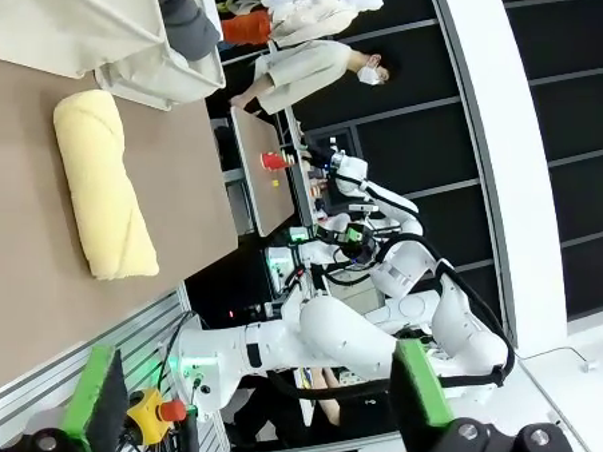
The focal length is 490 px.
[request] Which way should the gripper drift, right or left, to steer clear of the yellow towel at column 90, row 138?
[reply] Right
[request] To find the grey towel at column 191, row 35 in a copy of this photo rotated 180 degrees, should you look on the left or right?
[reply] Right
